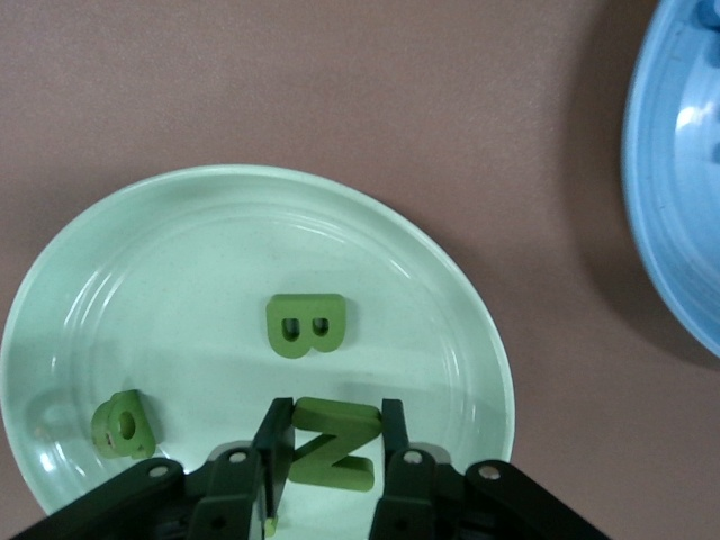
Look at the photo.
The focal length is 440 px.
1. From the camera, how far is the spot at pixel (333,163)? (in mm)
167
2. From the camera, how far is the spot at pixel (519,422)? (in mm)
190
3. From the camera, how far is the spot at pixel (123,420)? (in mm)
183
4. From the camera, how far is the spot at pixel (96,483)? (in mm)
190
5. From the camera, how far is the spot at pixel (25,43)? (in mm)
161
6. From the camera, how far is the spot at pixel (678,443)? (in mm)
191
